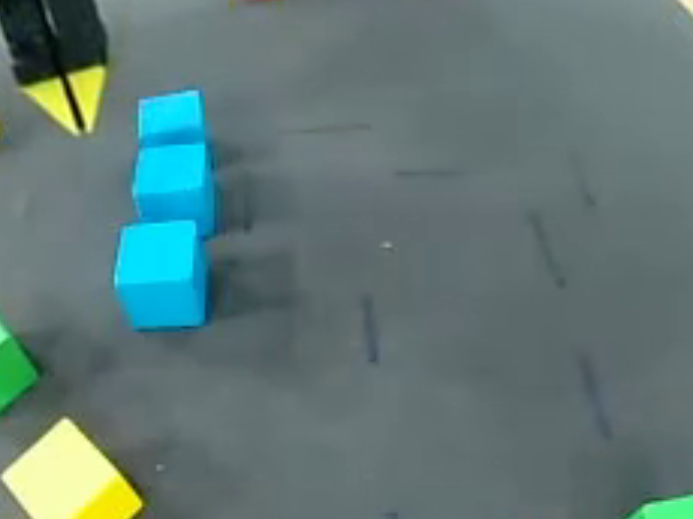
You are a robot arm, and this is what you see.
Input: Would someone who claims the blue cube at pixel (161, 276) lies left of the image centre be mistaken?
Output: no
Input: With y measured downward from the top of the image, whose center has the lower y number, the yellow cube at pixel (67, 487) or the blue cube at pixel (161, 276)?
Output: the blue cube
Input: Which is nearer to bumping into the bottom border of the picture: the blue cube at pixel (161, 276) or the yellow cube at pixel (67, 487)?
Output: the yellow cube
